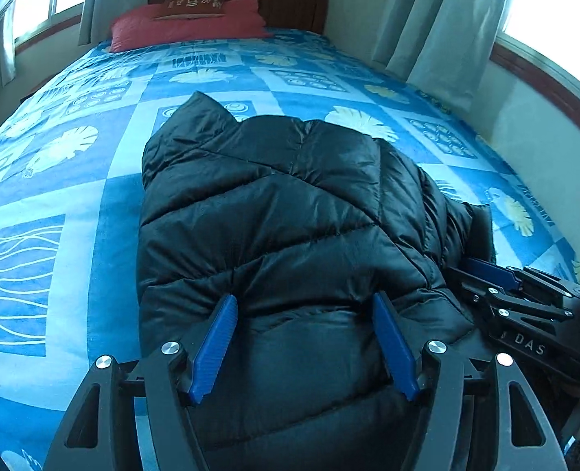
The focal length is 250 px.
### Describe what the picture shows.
Black gripper arms with blue tips hold a black quilted garment over a bed with a blue patterned cover, with red pillows at the far end and grey curtains by the windows.

### How far back from the lens is the black puffer jacket seen at (282, 208), in cm?
12.6

### So which is further, point (144, 249) or point (266, 410)?
point (144, 249)

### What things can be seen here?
Gripper arms, a dark quilted garment, a bed with a patterned cover, red pillows, curtains and windows.

### Point (97, 275) and point (224, 427): which is further from the camera?
point (97, 275)

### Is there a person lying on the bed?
No, nobody is there.

